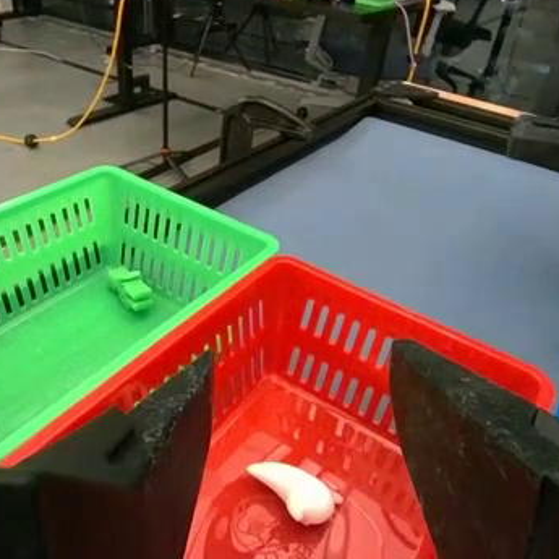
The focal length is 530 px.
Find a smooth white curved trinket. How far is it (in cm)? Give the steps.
Pixel: (294, 490)
Edge pixels: (266, 462), (328, 517)
Apparent size = sqrt((328 - 266)**2 + (517 - 462)**2) = 83 px
Actual size ~ 2.8 cm
Depth = focal length * actual size / apparent size = 530 * 2.8 / 83 = 17.9 cm
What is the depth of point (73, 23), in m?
3.751
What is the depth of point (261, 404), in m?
0.224
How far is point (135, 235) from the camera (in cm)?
27.6
